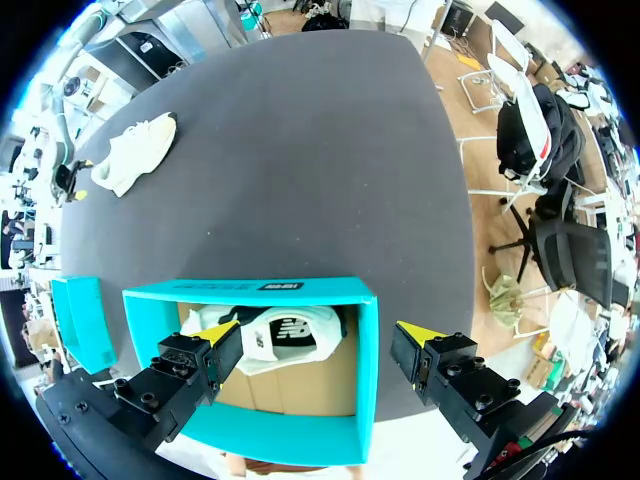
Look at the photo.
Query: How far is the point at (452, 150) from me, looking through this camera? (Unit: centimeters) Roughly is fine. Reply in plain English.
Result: The point at (452, 150) lies at roughly 33 centimeters from the camera.
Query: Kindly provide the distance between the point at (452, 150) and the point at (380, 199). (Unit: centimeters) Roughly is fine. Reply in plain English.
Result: distance from the point at (452, 150) to the point at (380, 199) is roughly 20 centimeters
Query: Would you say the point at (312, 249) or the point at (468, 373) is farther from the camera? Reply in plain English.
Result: From the camera's viewpoint, the farther of the point at (312, 249) and the point at (468, 373) is the point at (312, 249).
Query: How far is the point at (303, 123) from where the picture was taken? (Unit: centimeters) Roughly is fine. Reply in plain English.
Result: In camera coordinates, the point at (303, 123) has a depth of 35 centimeters.
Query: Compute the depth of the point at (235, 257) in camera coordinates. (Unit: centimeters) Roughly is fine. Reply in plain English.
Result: The range from the camera to the point at (235, 257) is 35 centimeters.
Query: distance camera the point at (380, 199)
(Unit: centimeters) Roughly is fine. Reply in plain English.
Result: The camera sees the point at (380, 199) at a depth of 34 centimeters.
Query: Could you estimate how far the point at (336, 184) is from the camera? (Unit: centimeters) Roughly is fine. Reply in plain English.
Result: The photo places the point at (336, 184) at a depth of 34 centimeters.
